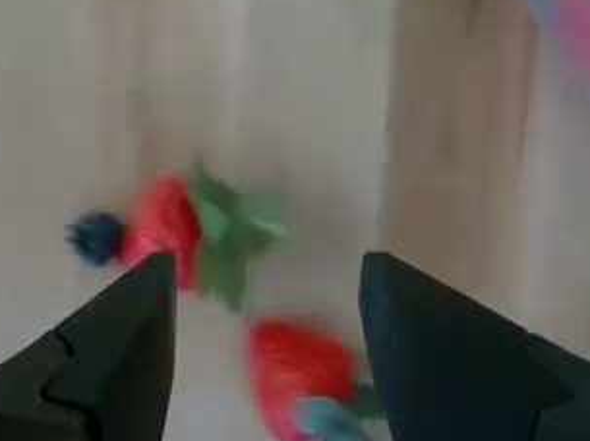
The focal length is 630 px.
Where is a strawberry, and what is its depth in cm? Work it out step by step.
Location: (302, 366)
Endpoints: (254, 390), (353, 366)
Apparent size = √((353 - 254)² + (390 - 366)²) = 102 px
Physical size ≈ 3.0 cm
Distance from the camera = focal length · physical size / apparent size = 630 · 3.0 / 102 = 18.5 cm
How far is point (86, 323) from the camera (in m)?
0.077
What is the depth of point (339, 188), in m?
0.191
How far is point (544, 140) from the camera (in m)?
0.193
